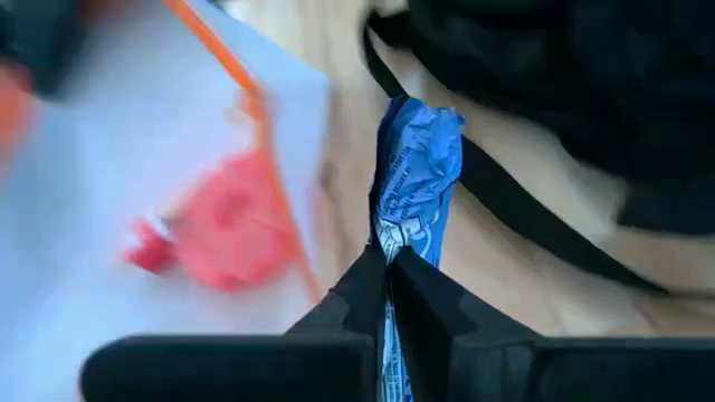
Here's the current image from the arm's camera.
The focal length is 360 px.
[request] In three-dimensional space, how far apart are pixel (x=601, y=190) and pixel (x=392, y=202) in centimetres?
[reply] 20.7 cm
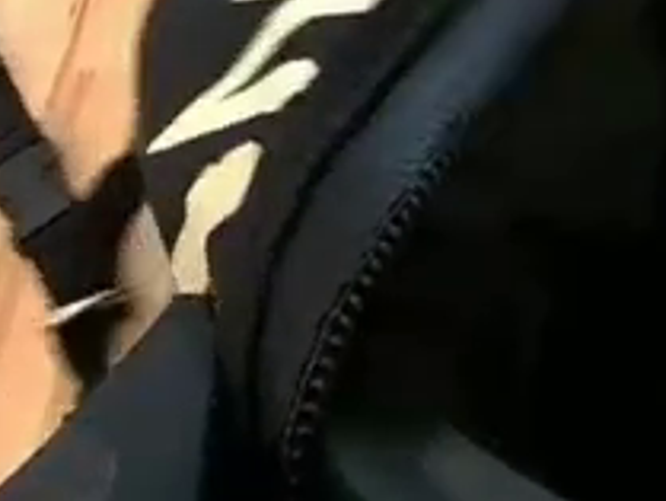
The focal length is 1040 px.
[request] In three-dimensional space, how far apart are pixel (x=282, y=441) and pixel (x=355, y=483) in centimetres?
[reply] 1.3 cm
